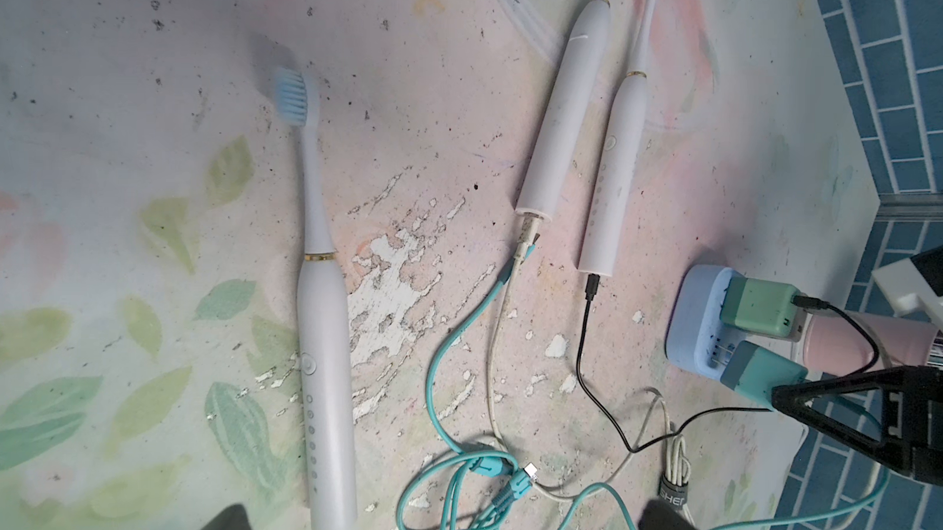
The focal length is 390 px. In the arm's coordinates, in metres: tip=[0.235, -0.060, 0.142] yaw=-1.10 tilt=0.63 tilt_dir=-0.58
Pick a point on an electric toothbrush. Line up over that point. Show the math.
Electric toothbrush: at (557, 108)
Going straight down, the gripper lands at: (318, 362)
Error right in the image ≈ 0.159 m
Error up in the image ≈ 0.125 m
Image right, in the arm's axes = (cos(yaw), sin(yaw)) = (cos(-1.10), sin(-1.10)) = (0.454, -0.891)
Image up, in the arm's axes = (-sin(yaw), cos(yaw)) = (0.891, 0.454)
Move = error right × image right + error up × image up = 0.159 × (0.454, -0.891) + 0.125 × (0.891, 0.454) = (0.184, -0.085) m
Goal = tip + move = (0.235, -0.060) + (0.184, -0.085) = (0.419, -0.145) m
Length of the move = √(0.184² + (-0.085)²) = 0.203 m
Lined up before the move (within 0.02 m)? 0.203 ≥ 0.02, so no
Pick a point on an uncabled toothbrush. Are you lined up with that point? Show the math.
Uncabled toothbrush: at (326, 395)
Going straight down, the gripper lands at: (318, 362)
Error right in the image ≈ 0.003 m
Error up in the image ≈ -0.016 m
Image right, in the arm's axes = (cos(yaw), sin(yaw)) = (cos(-1.10), sin(-1.10)) = (0.454, -0.891)
Image up, in the arm's axes = (-sin(yaw), cos(yaw)) = (0.891, 0.454)
Move = error right × image right + error up × image up = 0.003 × (0.454, -0.891) + (-0.016) × (0.891, 0.454) = (-0.013, -0.010) m
Goal = tip + move = (0.235, -0.060) + (-0.013, -0.010) = (0.222, -0.070) m
Length of the move = √((-0.013)² + (-0.010)²) = 0.016 m
Lined up (within 0.02 m)? 0.016 < 0.02, so yes
